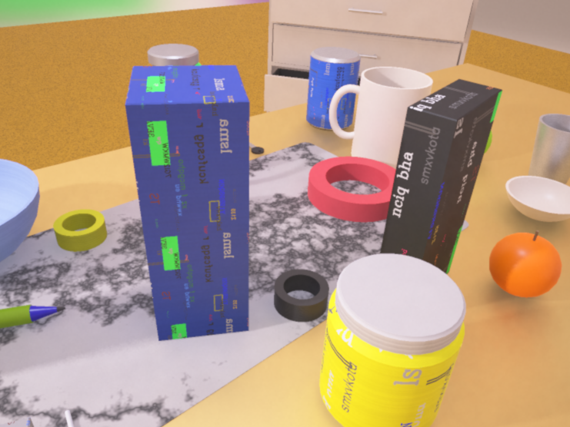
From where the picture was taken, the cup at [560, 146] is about 60.0 cm away.
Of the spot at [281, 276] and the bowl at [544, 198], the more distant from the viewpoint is the bowl at [544, 198].
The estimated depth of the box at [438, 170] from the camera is 34.4 cm.
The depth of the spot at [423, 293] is 30.4 cm.
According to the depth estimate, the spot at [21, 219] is 42.7 cm from the camera.
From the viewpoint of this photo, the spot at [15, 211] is 50.0 cm away.
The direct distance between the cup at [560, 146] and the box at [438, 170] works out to 34.7 cm.
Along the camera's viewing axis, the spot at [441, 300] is 30.0 cm out.
